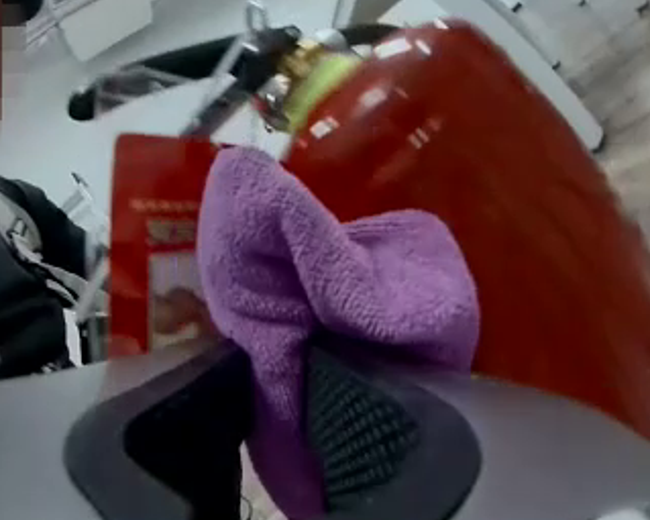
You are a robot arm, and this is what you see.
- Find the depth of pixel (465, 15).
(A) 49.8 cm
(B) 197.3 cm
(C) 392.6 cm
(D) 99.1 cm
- A
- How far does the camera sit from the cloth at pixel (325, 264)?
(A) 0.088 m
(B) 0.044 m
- A
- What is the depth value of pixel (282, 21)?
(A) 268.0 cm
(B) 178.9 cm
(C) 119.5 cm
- A
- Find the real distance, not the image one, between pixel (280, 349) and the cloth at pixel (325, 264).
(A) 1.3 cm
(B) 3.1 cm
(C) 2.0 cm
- B
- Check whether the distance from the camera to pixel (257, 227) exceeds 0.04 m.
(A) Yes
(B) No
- A
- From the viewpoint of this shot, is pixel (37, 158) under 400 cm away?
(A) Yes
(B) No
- A
